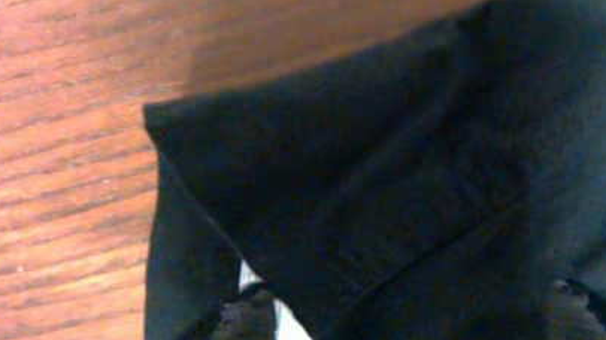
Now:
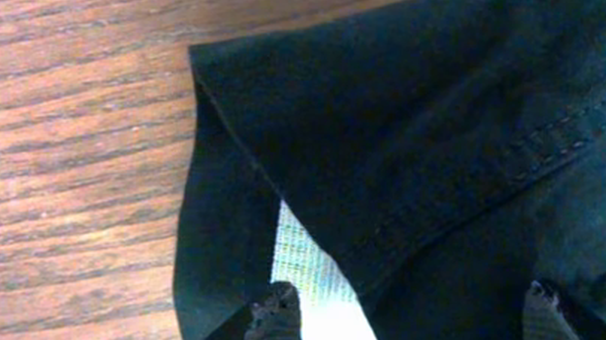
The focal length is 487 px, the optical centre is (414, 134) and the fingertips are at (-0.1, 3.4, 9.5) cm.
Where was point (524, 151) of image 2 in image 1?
[468, 192]
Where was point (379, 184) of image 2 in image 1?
[329, 231]
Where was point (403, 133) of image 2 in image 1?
[349, 181]
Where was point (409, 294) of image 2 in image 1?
[362, 335]
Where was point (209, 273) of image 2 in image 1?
[178, 318]
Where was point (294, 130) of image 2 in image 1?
[245, 184]
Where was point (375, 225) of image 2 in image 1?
[327, 272]
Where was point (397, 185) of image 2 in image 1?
[346, 231]
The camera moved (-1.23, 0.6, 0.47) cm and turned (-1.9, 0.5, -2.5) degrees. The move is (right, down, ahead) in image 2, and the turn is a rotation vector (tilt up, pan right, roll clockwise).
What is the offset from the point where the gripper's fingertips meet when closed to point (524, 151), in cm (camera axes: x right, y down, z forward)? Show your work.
Match in image 1: (468, 192)
Lens distortion: small
With the camera's turn undone = (468, 192) rotated by (1.9, -0.5, 2.5) degrees = (461, 178)
Parallax in x = 461 - 524 = -63 px
Pixels from centre = 461 - 414 = 47 px
Depth = (focal length * move right - pixels from centre * move ahead) / parallax = (487 * (-1.23) - 47 * 0.47) / (-63) = (-599.01 - 22.09) / (-63) = -621.1 / (-63) = 9.9 cm
Right of the camera = (x - centre x) * depth / focal length = (524 - 414) * 9.9 / 487 = 2.2 cm
Down from the camera = (y - centre y) * depth / focal length = (151 - 134) * 9.9 / 487 = 0.3 cm
From the fingertips = (right, down, depth) - fingertips = (2.2, 0.3, 9.9) - (-0.1, 3.4, 9.5) = (2.3, -3.1, 0.4) cm
Between the fingers? no
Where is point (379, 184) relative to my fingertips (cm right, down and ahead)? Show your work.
Match in image 1: (329, 231)
Lens distortion: small
With the camera's turn undone = (329, 231) rotated by (1.9, -0.5, 2.5) degrees = (321, 211)
Parallax in x = 321 - 379 = -58 px
Pixels from centre = 321 - 414 = -93 px
Depth = (focal length * move right - pixels from centre * move ahead) / parallax = (487 * (-1.23) - (-93) * 0.47) / (-58) = (-599.01 - (-43.71)) / (-58) = -555.3 / (-58) = 9.6 cm
Right of the camera = (x - centre x) * depth / focal length = (379 - 414) * 9.6 / 487 = -0.7 cm
Down from the camera = (y - centre y) * depth / focal length = (184 - 134) * 9.6 / 487 = 1.0 cm
From the fingertips = (right, down, depth) - fingertips = (-0.7, 1.0, 9.6) - (-0.1, 3.4, 9.5) = (-0.6, -2.4, 0.1) cm
Between the fingers? no
